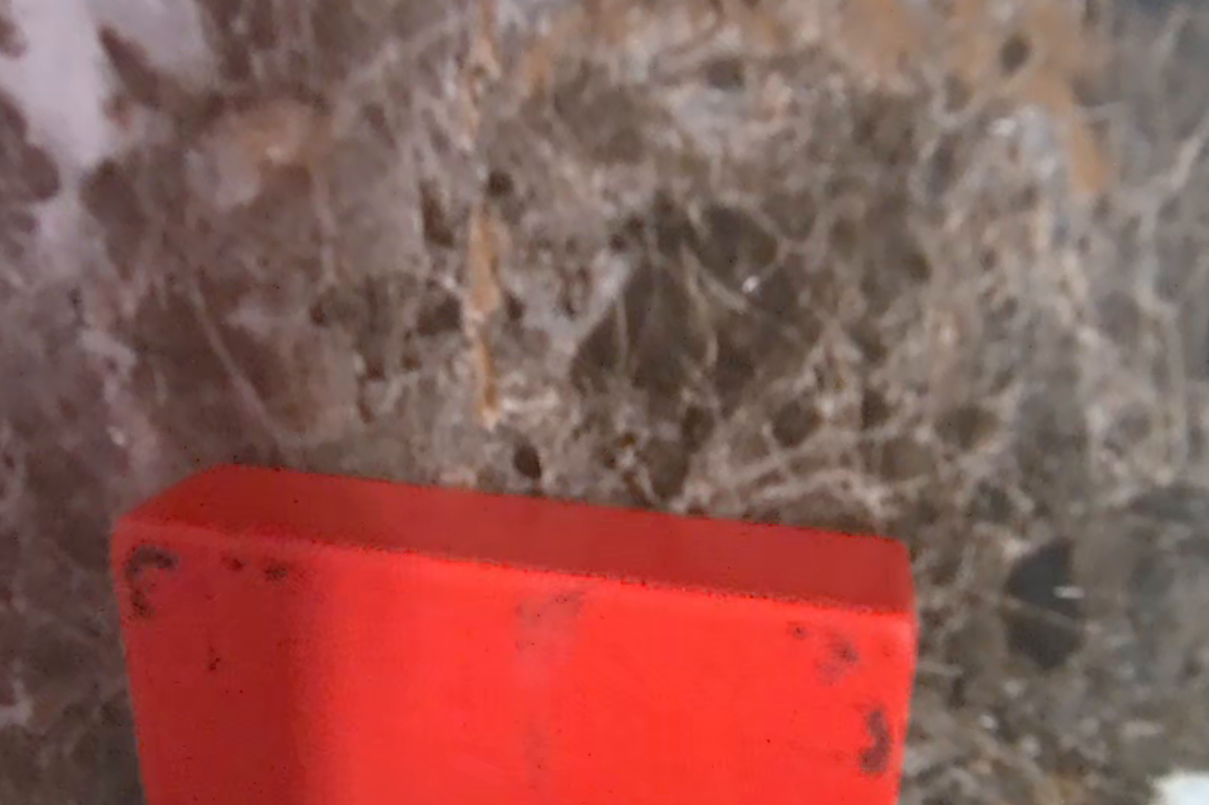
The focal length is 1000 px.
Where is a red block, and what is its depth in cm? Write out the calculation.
Position in the image: (508, 710)
Endpoints: (129, 669), (899, 768)
Size in the image = sqrt((899 - 129)^2 + (768 - 669)^2) = 776 px
True size: about 6.1 cm
Depth = focal length * true size / size in the image = 1000 * 6.1 / 776 = 7.9 cm
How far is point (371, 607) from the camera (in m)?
0.08
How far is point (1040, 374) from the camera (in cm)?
7.5
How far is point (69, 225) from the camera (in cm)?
8.7
